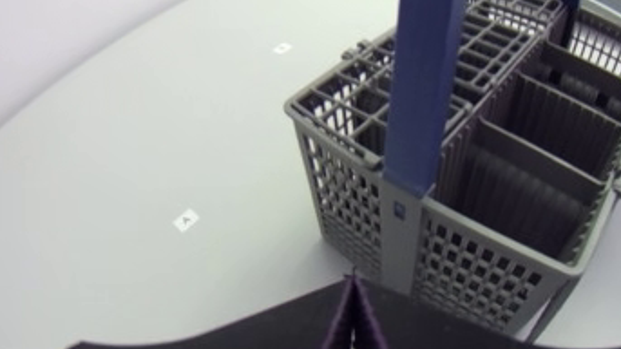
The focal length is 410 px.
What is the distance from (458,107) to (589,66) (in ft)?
0.388

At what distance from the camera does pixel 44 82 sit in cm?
49.8

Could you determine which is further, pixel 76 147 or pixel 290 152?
pixel 76 147

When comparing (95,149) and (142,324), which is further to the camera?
(95,149)

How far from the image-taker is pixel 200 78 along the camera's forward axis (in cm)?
43.4

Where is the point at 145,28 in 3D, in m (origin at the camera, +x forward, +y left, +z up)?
(0.549, 0.248, 0.216)

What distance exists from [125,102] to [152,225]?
0.622 feet

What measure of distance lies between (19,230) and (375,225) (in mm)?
345

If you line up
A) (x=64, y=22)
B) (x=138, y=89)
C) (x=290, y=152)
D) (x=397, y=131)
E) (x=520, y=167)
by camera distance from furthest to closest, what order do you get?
1. (x=64, y=22)
2. (x=138, y=89)
3. (x=290, y=152)
4. (x=520, y=167)
5. (x=397, y=131)

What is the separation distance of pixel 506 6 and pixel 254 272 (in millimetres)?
253

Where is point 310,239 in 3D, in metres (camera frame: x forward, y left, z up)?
(0.282, 0.000, -0.045)

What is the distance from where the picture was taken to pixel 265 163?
0.336 m

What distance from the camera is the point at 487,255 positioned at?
15.3 centimetres

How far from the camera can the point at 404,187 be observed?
0.153 m

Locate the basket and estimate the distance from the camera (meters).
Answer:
(487, 181), 0.208 meters

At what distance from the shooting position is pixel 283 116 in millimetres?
370

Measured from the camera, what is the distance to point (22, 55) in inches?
17.77

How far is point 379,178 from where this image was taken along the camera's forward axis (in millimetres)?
162
